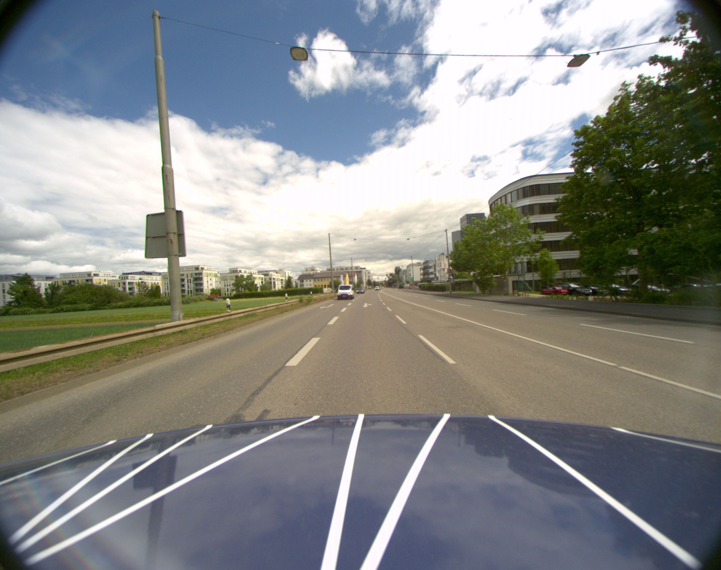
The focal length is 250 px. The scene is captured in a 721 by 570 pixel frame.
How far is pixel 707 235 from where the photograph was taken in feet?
36.6

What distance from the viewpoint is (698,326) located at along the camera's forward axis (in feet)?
26.9

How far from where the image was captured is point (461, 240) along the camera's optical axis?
3161 centimetres

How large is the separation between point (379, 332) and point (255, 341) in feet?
14.1

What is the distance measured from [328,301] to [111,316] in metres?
43.3

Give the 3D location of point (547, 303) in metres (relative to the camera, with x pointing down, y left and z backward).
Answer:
(1.04, -12.22, -16.70)

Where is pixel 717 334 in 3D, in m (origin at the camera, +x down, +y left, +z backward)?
(1.34, -10.22, -7.28)

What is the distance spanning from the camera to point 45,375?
4648 millimetres

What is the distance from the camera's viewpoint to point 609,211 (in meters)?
19.6

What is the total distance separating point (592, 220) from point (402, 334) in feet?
57.9

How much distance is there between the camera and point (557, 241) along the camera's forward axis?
46.0m

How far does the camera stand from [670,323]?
898 cm

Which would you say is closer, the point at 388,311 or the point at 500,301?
the point at 388,311

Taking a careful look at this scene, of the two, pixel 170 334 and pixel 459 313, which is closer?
pixel 170 334

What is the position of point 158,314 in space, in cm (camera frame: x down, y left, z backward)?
(460, 3550, -4431)

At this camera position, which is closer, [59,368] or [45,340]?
[59,368]

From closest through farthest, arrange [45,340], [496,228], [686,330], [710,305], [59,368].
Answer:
[59,368] → [686,330] → [710,305] → [45,340] → [496,228]

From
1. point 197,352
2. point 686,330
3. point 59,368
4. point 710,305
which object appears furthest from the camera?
point 710,305

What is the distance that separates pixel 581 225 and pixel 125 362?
24.4 meters

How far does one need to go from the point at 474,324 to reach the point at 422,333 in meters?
2.93

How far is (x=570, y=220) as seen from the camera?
17.7 metres

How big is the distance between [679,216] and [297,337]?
23.6 metres

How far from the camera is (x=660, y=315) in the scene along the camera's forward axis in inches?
395
